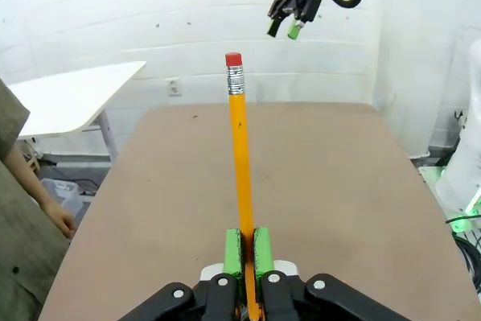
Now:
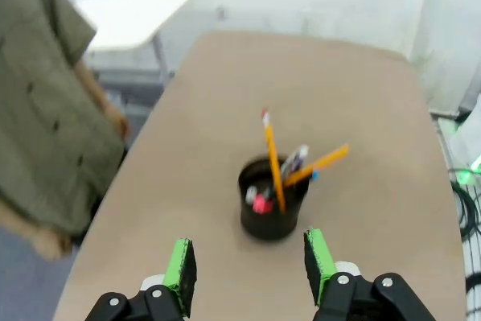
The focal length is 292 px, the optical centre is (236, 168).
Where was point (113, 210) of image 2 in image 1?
out of view
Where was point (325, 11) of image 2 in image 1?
[279, 74]
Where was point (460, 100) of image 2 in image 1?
[429, 140]
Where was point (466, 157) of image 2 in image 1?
[458, 201]
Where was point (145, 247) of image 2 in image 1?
out of view
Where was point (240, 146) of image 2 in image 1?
[192, 249]
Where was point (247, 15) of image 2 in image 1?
[199, 88]
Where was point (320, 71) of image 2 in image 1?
[281, 139]
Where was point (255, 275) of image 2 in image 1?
out of view
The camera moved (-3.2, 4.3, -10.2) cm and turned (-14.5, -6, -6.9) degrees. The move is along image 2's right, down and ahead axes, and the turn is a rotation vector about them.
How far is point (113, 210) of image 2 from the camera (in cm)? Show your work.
In image 1: out of view, so can't triangulate
Depth: about 43.1 cm
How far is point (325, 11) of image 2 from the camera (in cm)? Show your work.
In image 1: (279, 74)
Lens distortion: too large to triangulate
Depth: about 142.1 cm
